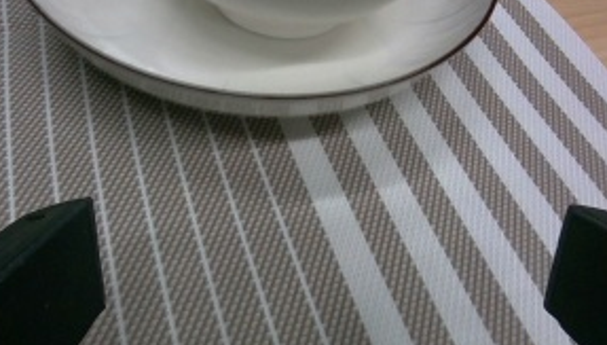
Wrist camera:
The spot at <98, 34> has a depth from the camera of 0.165 metres.
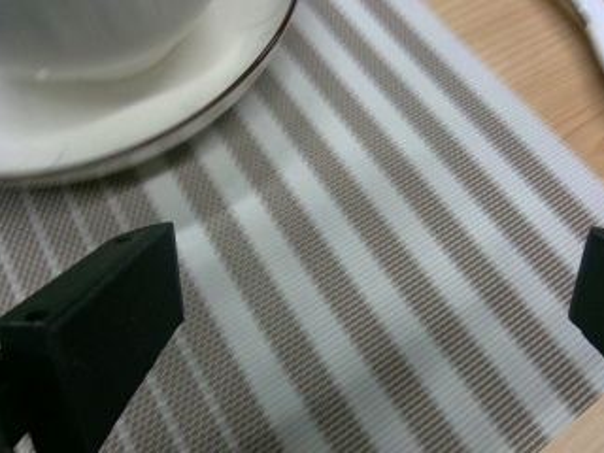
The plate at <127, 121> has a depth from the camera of 0.164 metres.
